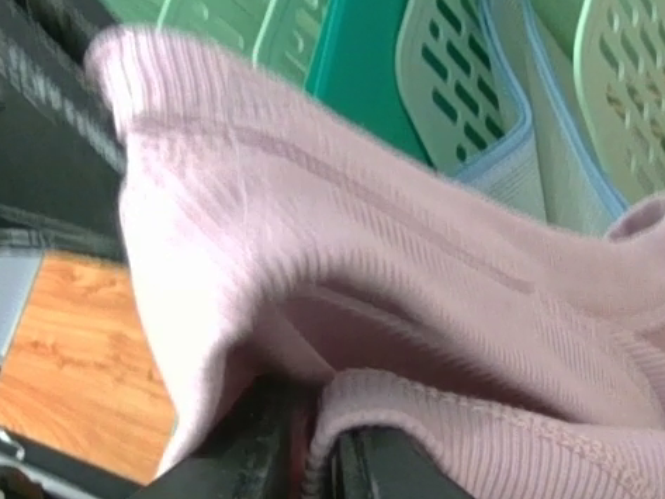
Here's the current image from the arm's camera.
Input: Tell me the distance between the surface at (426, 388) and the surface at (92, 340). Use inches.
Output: 30.3 in
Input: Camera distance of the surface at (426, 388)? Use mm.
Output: 124 mm
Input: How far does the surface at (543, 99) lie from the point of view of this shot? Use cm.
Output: 39.1 cm
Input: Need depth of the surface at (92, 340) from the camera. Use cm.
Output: 85.2 cm
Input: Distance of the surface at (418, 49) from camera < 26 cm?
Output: No
